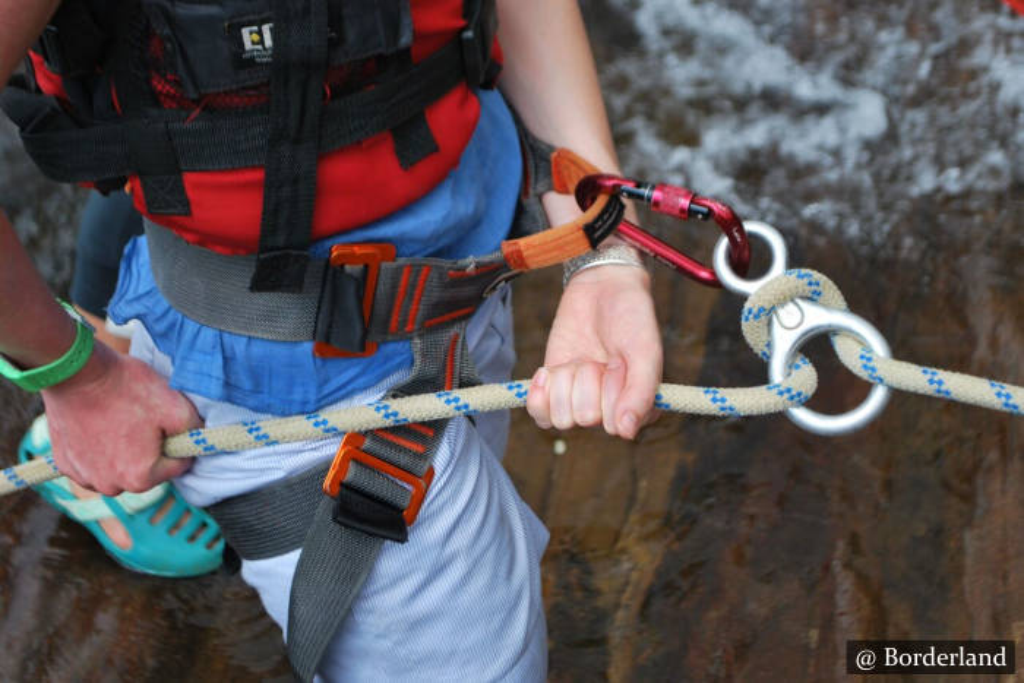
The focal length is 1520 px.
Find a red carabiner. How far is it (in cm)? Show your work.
Position in the image: (678, 209)
Opposite edges: (581, 180), (749, 259)
Size in the image = sqrt((749 - 581)^2 + (259 - 180)^2) = 186 px
True size ≈ 11.1 cm
Distance from the camera = focal length * true size / size in the image = 1520 * 11.1 / 186 = 90.7 cm
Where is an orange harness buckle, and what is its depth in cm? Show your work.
Position in the image: (369, 288)
Opposite edges: (343, 357), (370, 243)
Size in the image = sqrt((370 - 343)^2 + (357 - 243)^2) = 117 px
True size ≈ 6.8 cm
Distance from the camera = focal length * true size / size in the image = 1520 * 6.8 / 117 = 88.3 cm
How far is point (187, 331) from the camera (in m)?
0.917
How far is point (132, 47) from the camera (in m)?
0.801
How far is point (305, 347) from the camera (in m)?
0.906
